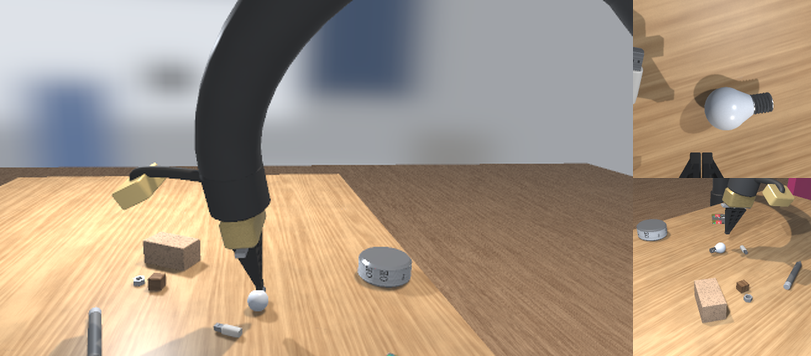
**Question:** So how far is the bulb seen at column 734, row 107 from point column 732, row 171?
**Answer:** They're about 3.5 inches apart.

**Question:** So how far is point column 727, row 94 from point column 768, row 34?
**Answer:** They're about 1.9 inches apart.

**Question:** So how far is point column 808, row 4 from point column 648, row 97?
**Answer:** They're about 4.8 inches apart.

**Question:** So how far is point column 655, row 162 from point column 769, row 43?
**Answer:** They're about 4.9 inches apart.

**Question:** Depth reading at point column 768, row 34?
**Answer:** Roughly 7.9 inches.

